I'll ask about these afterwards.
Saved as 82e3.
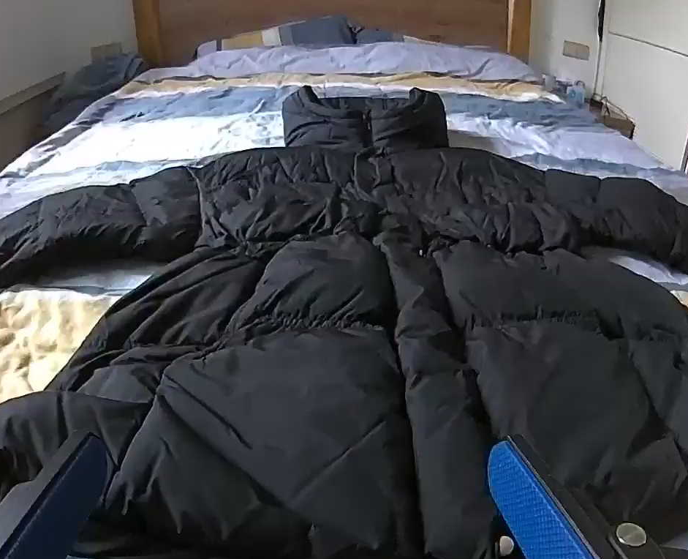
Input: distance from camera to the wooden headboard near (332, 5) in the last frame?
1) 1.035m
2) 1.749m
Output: 2)
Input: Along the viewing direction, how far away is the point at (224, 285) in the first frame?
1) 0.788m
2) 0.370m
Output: 2)
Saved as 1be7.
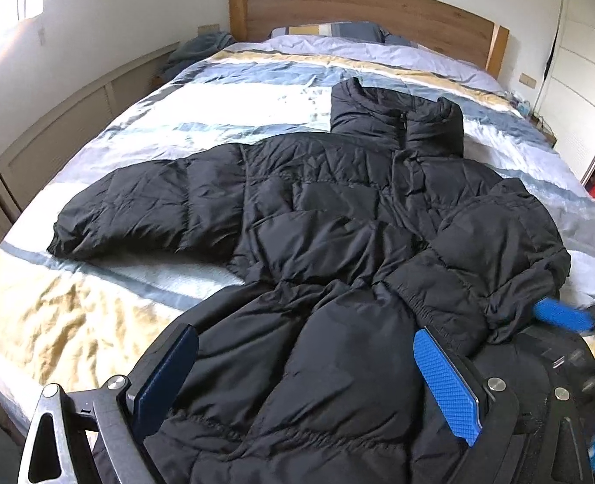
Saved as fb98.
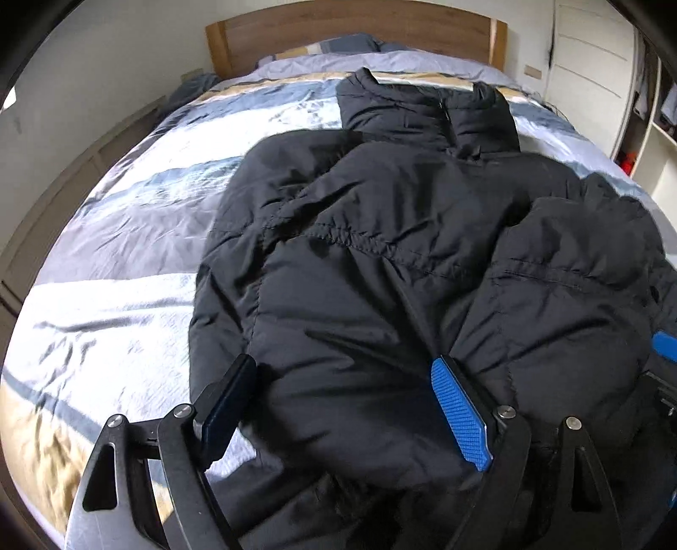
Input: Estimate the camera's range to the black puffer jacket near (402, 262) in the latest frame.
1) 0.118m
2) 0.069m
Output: 1)
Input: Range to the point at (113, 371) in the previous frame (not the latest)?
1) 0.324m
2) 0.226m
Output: 2)
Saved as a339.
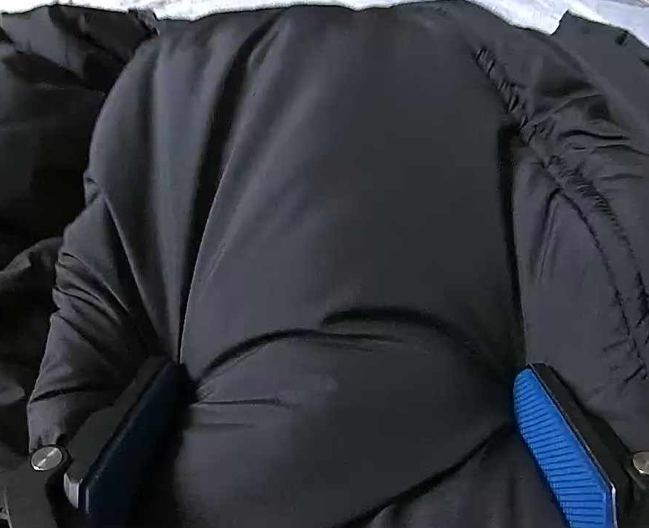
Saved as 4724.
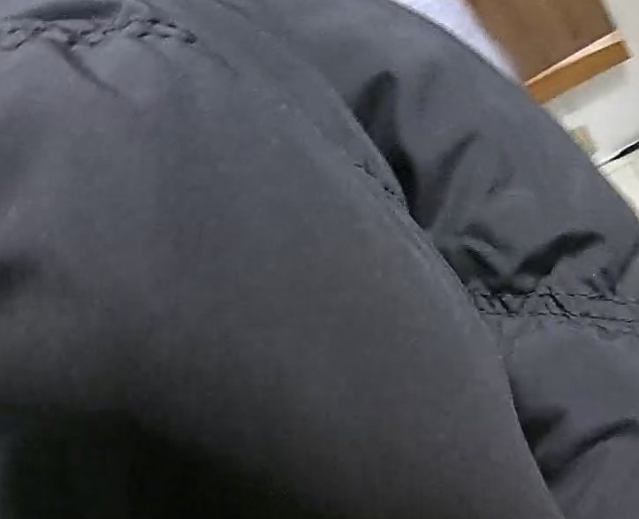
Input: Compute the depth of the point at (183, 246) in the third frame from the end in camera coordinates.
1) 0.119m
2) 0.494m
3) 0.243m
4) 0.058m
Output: 3)
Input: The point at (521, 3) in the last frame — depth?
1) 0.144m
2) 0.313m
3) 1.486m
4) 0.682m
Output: 3)
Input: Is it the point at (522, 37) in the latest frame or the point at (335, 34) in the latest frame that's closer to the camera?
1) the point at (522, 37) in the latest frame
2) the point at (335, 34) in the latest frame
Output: 2)
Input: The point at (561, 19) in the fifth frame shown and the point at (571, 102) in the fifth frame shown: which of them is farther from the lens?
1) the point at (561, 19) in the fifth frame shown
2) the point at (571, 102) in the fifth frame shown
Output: 2)
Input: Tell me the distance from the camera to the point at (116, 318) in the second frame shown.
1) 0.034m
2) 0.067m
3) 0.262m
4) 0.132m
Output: 3)
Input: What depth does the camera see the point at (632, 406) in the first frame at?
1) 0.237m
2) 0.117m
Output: 1)
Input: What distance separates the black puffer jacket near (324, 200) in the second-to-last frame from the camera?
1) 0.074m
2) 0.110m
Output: 2)
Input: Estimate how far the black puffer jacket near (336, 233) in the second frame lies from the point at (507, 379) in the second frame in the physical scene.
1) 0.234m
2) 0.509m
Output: 1)
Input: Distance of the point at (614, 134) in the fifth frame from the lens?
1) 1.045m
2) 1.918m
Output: 2)
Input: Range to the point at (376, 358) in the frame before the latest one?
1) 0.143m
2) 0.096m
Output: 2)
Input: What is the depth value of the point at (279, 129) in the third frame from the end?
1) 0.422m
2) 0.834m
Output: 1)
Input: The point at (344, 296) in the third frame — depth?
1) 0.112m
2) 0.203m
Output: 1)
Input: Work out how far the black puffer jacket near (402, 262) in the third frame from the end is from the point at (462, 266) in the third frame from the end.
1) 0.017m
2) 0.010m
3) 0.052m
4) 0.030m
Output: 4)
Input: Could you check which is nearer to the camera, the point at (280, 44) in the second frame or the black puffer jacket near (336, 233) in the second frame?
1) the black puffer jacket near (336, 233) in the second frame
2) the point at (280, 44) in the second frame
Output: 1)
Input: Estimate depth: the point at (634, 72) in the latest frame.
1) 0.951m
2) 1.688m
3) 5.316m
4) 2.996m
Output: 2)
